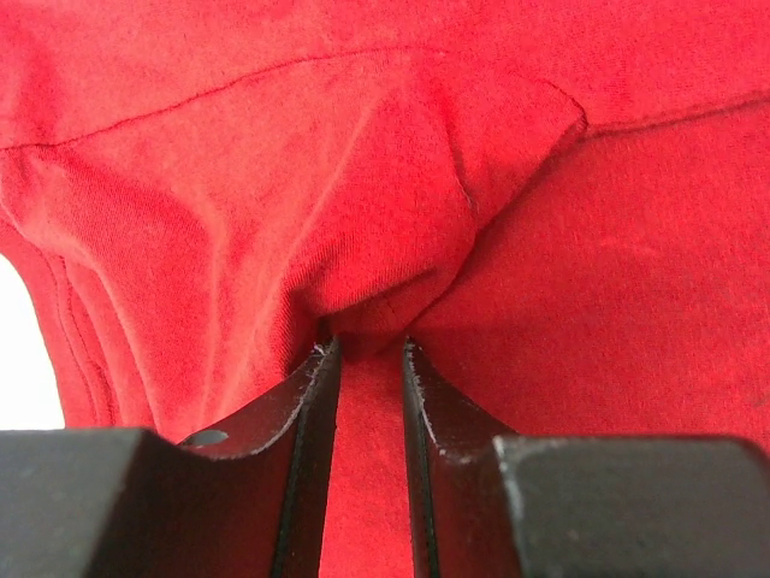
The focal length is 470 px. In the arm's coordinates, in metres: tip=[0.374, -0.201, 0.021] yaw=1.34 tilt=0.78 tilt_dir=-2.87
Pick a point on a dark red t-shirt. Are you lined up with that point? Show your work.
Dark red t-shirt: pixel (301, 181)
Going straight down, the gripper lands at: (369, 368)
Offset right in the picture ≈ -0.027 m
Offset up in the picture ≈ 0.058 m
Picture right, in the arm's axes = (cos(yaw), sin(yaw)) = (cos(1.34), sin(1.34)) = (0.229, 0.973)
Picture up, in the arm's axes = (-sin(yaw), cos(yaw)) = (-0.973, 0.229)
Move = offset right × picture right + offset up × picture up = -0.027 × (0.229, 0.973) + 0.058 × (-0.973, 0.229) = (-0.063, -0.013) m
Goal = tip + move = (0.374, -0.201) + (-0.063, -0.013) = (0.311, -0.214) m
Length of the move = √((-0.063)² + (-0.013)²) = 0.064 m
Lined up (within 0.02 m)? 0.064 ≥ 0.02, so no
